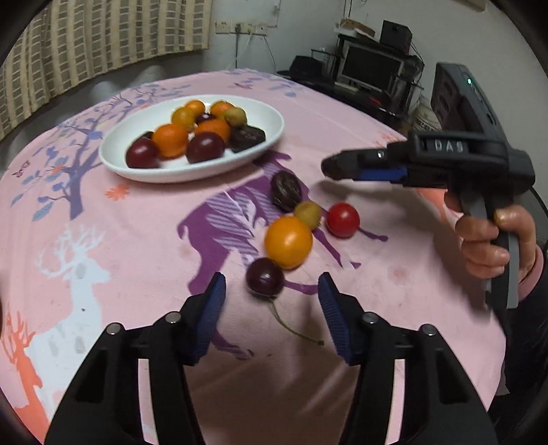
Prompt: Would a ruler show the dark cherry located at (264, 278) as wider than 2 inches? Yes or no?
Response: No.

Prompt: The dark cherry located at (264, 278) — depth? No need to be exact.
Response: Around 0.12 metres.

